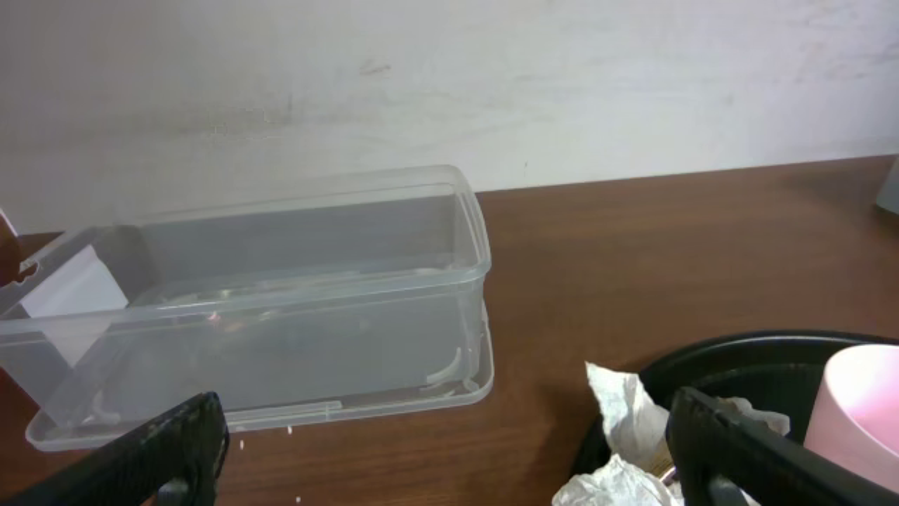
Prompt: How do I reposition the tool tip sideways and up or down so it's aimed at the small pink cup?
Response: Right by 6.4in / down by 2.7in.

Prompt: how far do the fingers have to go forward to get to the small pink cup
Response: 2.4in.

